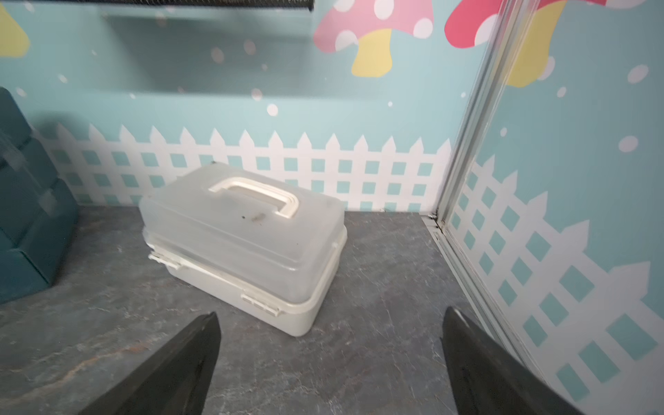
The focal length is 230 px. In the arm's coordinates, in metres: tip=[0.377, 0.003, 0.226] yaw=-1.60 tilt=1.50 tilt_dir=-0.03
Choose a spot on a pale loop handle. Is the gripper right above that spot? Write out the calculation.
Pale loop handle: at (273, 192)
Where the gripper would land: below the picture
Offset right in the picture ≈ -0.078 m
Offset up in the picture ≈ 0.248 m
Picture right, in the arm's axes = (cos(yaw), sin(yaw)) = (cos(-1.60), sin(-1.60)) = (-0.029, -1.000)
Picture up, in the arm's axes = (-sin(yaw), cos(yaw)) = (1.000, -0.029)
Move = offset right * picture right + offset up * picture up = -0.078 * (-0.029, -1.000) + 0.248 * (1.000, -0.029) = (0.250, 0.071) m
Target = tip + move = (0.377, 0.003) + (0.250, 0.071) = (0.627, 0.074) m
Distance to move = sqrt(0.250^2 + 0.071^2) = 0.260 m
Lined up (within 0.02 m)? 0.260 >= 0.02, so no
